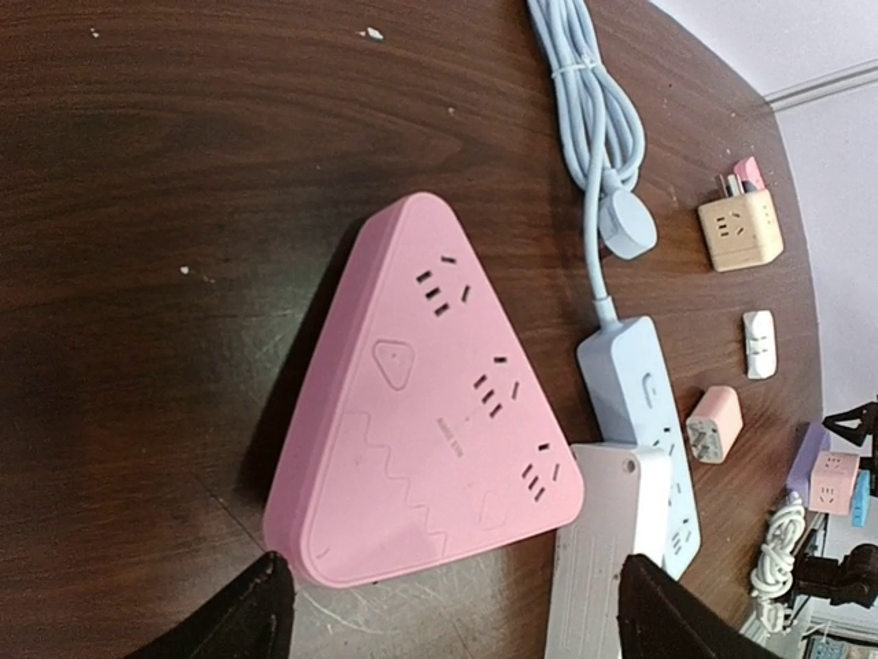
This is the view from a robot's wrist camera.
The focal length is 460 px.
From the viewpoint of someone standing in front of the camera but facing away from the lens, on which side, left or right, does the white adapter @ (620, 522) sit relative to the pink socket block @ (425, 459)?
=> Right
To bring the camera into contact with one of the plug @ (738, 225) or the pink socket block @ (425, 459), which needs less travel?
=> The pink socket block
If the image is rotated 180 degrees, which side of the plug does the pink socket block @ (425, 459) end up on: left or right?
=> Right
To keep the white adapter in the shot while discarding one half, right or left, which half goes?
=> Left
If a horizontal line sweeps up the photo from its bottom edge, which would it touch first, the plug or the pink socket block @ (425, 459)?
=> The pink socket block
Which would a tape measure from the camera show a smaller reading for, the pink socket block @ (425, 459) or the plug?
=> The pink socket block
